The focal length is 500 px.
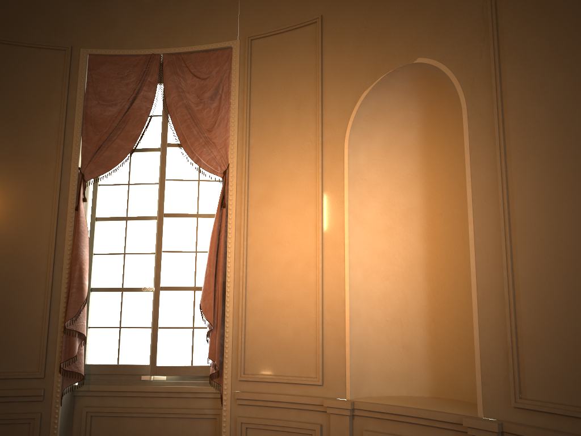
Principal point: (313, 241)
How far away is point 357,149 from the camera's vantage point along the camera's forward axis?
12.3 ft

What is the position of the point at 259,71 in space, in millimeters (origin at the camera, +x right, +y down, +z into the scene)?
(-447, -1404, 4157)

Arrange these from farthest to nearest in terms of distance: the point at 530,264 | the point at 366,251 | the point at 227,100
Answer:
the point at 227,100
the point at 366,251
the point at 530,264

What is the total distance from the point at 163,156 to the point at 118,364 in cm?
179

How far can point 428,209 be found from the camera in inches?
145

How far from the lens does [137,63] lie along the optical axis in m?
4.42

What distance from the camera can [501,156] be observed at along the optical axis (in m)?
2.81

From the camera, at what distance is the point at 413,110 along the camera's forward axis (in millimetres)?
3745

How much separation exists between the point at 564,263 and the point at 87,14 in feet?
14.3

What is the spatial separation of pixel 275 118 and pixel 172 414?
2.53 meters

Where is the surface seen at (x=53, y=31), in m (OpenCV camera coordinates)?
(-2.27, -1.83, 4.40)

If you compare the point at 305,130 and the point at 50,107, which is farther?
the point at 50,107

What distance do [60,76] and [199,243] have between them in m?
1.89

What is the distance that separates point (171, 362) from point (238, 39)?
9.04 feet

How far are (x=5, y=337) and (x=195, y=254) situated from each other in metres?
1.59

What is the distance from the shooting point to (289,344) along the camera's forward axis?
12.1 ft

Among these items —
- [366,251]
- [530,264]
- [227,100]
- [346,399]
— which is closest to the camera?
[530,264]

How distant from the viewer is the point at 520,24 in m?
2.80

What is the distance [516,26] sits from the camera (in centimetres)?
282

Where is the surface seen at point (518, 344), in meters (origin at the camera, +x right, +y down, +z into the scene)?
(1.07, 0.54, 2.64)

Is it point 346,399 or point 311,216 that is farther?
point 311,216

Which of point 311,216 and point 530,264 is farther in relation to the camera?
point 311,216

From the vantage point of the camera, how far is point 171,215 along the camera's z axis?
168 inches
